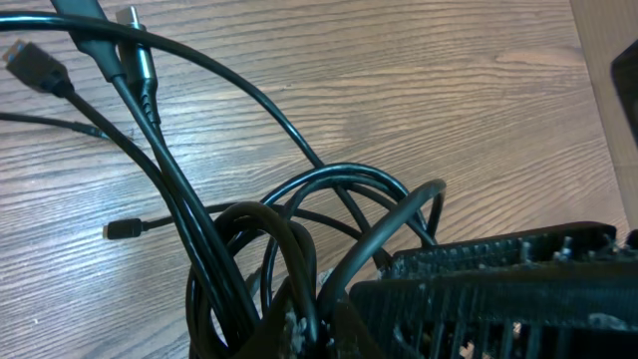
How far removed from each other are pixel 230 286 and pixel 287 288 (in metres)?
0.034

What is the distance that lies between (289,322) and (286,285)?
0.66 inches

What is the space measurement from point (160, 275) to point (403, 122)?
0.285 m

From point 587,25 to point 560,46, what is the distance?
7.7 centimetres

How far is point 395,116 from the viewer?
0.366m

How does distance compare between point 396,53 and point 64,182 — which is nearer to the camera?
point 64,182

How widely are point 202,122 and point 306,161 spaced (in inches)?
3.88

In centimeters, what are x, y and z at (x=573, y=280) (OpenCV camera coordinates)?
(4.9, 2.0, 6.2)

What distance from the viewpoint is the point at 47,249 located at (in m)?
0.217

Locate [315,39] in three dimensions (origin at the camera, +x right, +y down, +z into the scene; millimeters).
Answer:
(-5, -143, 330)

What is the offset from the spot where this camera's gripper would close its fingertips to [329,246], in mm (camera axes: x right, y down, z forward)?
(10, 31, 217)

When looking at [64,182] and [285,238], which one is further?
[64,182]

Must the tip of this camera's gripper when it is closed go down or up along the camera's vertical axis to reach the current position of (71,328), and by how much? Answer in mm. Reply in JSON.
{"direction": "down", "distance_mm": 68}

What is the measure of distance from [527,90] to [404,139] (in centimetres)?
26.7

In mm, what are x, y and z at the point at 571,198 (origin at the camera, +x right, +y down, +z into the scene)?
(400, 30, 509)

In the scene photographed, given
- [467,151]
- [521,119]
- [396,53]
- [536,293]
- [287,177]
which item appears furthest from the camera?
[521,119]

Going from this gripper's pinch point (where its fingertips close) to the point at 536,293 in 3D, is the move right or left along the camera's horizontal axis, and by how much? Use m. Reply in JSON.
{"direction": "right", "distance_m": 0.045}

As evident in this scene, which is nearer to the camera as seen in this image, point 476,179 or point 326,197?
point 326,197

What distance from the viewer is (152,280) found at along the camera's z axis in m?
0.243

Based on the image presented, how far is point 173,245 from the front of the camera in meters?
0.252

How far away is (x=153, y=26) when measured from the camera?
10.32 inches

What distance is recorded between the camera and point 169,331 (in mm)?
245

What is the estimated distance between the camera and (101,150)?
0.237 metres

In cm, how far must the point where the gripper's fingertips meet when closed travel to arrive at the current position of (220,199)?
19.5

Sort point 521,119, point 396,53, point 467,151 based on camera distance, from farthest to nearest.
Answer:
point 521,119, point 467,151, point 396,53

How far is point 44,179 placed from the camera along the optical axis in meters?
0.221

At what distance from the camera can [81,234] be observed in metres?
0.226
